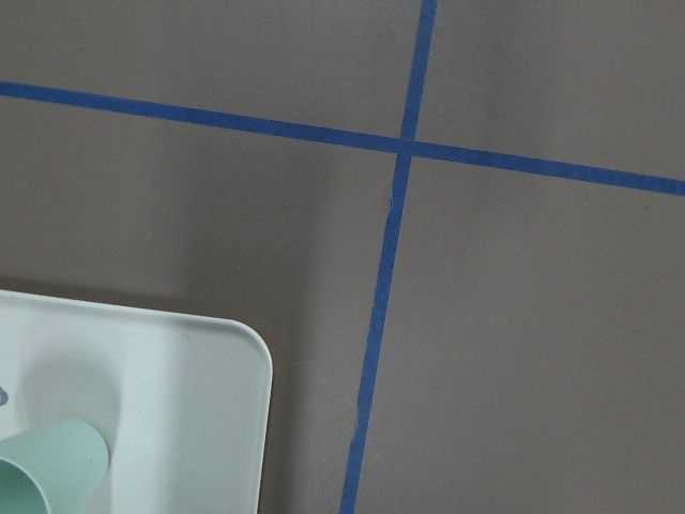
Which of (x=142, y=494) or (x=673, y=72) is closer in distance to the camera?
(x=673, y=72)

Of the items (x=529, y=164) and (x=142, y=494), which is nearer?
(x=529, y=164)

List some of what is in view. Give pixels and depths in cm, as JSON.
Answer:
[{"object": "cup", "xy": [47, 466], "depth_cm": 29.0}]

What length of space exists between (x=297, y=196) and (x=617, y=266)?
0.730ft

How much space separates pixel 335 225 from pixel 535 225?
0.446 feet

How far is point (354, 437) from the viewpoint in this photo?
348mm

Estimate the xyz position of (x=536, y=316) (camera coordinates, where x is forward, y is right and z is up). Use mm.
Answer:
(338, 133, -42)

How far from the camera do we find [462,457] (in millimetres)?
345

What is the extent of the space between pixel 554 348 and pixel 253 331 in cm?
20.7

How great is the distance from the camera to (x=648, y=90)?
0.33 metres

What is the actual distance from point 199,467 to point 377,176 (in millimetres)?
241

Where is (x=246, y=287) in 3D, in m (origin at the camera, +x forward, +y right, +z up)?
(0.345, -0.067, -0.023)

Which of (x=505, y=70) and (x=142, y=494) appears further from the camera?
(x=142, y=494)

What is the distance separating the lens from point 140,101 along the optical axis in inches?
13.44

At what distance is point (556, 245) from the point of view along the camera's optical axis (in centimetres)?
33.5

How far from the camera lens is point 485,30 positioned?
1.079 ft

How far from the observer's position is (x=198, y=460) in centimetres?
35.1

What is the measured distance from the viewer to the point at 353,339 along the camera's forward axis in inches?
13.55
